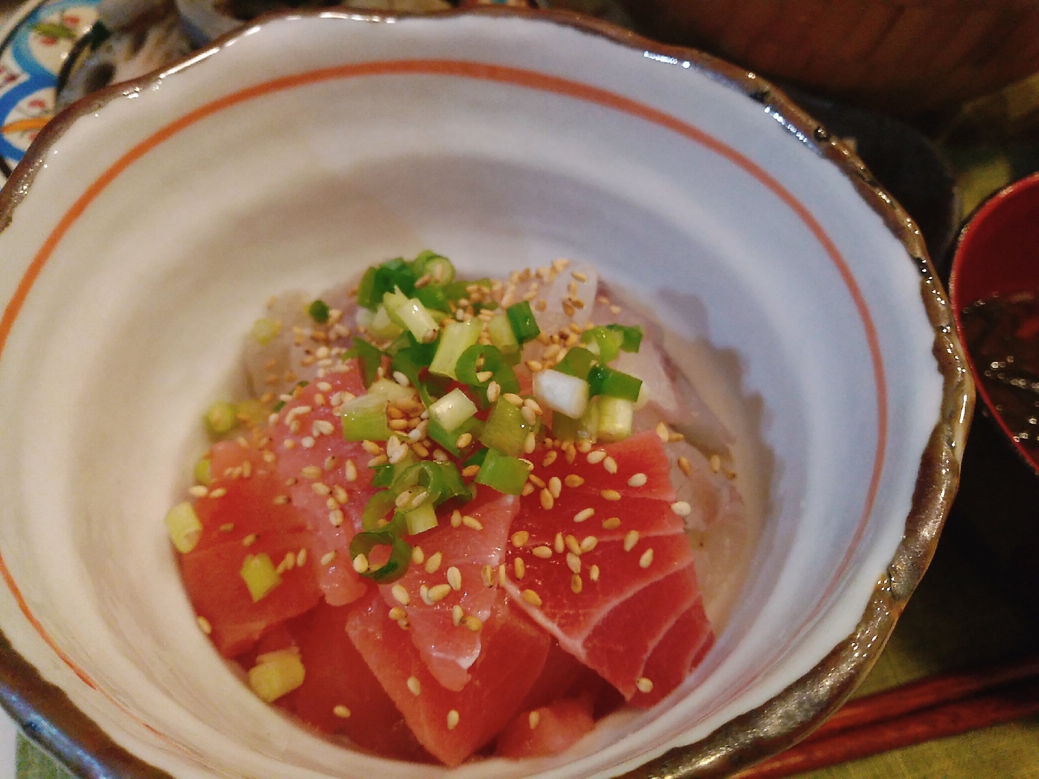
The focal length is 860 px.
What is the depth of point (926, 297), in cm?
11.7
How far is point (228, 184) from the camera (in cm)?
14.9
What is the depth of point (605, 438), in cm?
13.5
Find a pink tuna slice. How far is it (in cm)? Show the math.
Pixel: (625, 580)
Endpoints: (579, 454), (654, 699)
Size in pixels = sqrt((654 - 579)^2 + (699 - 454)^2) = 256 px
Physical size: about 3.7 cm
Distance from the camera = focal length * physical size / size in pixels = 860 * 3.7 / 256 = 12.4 cm
